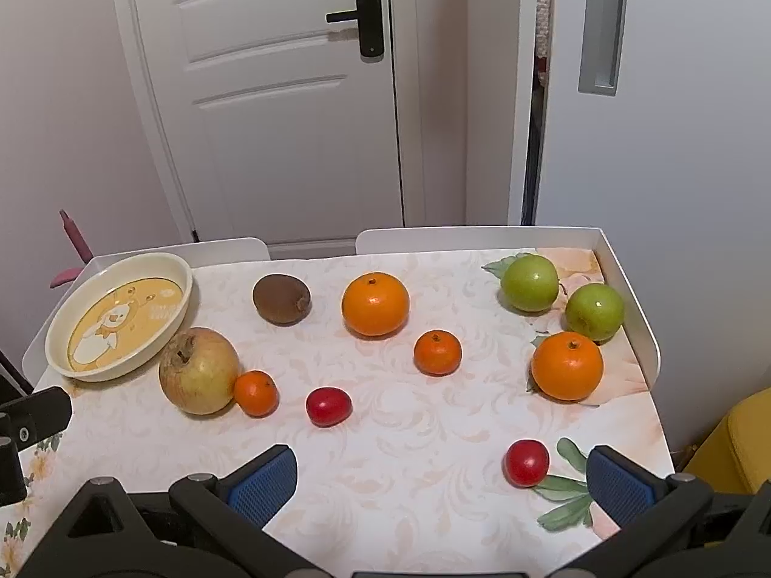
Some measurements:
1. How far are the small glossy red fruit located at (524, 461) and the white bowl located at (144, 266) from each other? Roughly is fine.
Best guess: 494 mm.
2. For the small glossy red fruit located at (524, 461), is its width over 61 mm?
no
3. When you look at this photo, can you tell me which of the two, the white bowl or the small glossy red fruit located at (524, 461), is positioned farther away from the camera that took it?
It's the white bowl.
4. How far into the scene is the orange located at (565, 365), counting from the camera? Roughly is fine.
336 mm or so.
